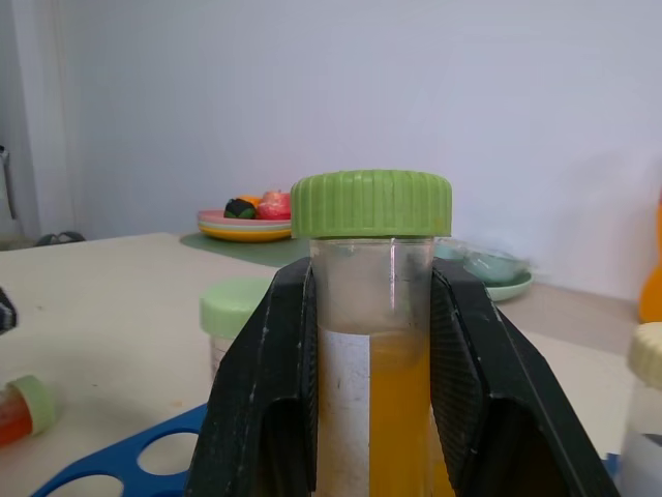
Work out how far the surface at (426, 407) is from the camera's viewpoint. Report lengths in m. Tell me briefly.

Roughly 0.084 m from the viewpoint.

Which is closer to the camera if you compare the surface at (508, 247) and the surface at (453, 353)? Answer in a sentence.

The surface at (453, 353) is nearer.

Distance of the surface at (453, 353) relative to the surface at (525, 372)? Report lengths in m. Answer in a sentence.

It's about 0.012 m.

